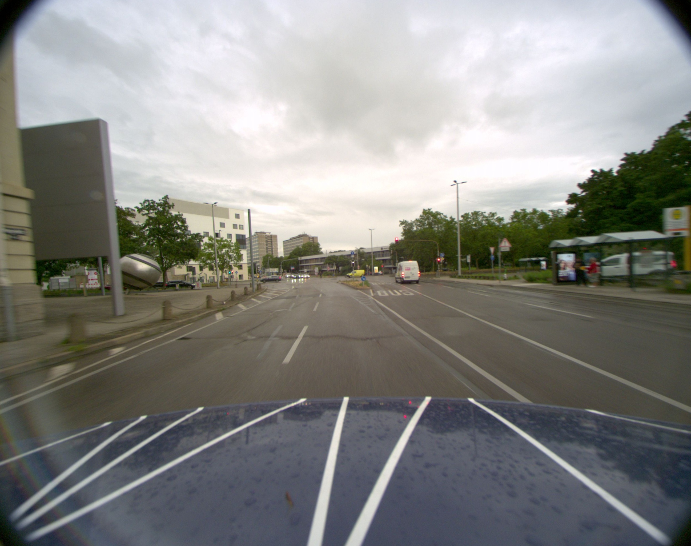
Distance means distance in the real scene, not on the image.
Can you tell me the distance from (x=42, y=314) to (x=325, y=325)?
803cm

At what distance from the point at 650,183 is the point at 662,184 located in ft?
35.0

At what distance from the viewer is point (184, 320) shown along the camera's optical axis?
9.23 meters

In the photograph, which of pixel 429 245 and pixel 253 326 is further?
pixel 429 245

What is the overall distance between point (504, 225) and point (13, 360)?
7005cm

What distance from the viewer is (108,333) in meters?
7.47

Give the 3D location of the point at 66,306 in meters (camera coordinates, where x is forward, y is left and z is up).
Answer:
(15.86, 18.32, -2.02)

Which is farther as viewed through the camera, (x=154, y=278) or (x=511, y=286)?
(x=154, y=278)

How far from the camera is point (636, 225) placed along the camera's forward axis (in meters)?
31.9

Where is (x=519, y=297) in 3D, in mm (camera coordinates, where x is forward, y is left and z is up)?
(13081, -9333, -1175)

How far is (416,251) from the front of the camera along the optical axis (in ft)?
180

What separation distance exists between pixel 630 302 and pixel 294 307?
13.8 meters

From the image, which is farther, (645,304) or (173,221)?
(173,221)

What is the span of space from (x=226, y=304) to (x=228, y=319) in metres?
5.89

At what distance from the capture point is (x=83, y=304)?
16930 mm

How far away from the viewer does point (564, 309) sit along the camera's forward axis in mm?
9382

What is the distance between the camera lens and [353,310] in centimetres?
1061

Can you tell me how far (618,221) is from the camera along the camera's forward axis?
3056 cm

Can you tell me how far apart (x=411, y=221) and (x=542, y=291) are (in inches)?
1830

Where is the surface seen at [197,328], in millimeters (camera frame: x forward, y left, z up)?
(8549, 5261, -1842)

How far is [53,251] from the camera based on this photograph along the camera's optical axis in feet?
33.4

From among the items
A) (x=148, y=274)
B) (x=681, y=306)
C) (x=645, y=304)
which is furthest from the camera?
(x=148, y=274)

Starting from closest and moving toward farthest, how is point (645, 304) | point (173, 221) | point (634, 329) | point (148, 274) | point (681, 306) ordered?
1. point (634, 329)
2. point (681, 306)
3. point (645, 304)
4. point (148, 274)
5. point (173, 221)
